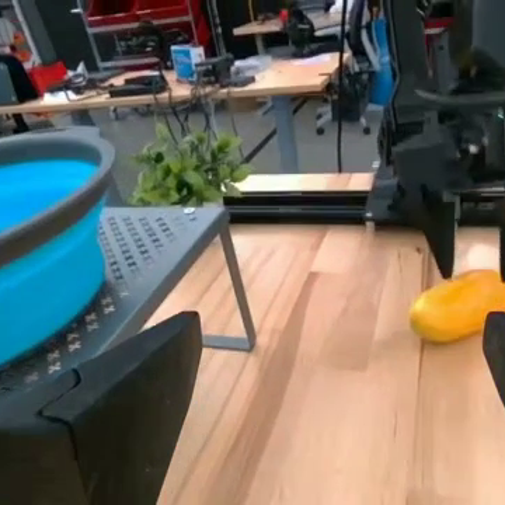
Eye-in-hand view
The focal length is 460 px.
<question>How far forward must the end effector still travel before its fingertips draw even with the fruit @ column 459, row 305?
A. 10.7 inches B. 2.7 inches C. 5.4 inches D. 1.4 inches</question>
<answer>A. 10.7 inches</answer>
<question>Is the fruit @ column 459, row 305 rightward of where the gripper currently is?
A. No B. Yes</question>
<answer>B. Yes</answer>
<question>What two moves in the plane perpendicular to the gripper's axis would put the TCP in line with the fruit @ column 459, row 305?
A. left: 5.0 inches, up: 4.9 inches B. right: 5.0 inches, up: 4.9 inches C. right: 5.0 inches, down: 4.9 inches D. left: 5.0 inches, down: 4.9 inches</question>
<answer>C. right: 5.0 inches, down: 4.9 inches</answer>
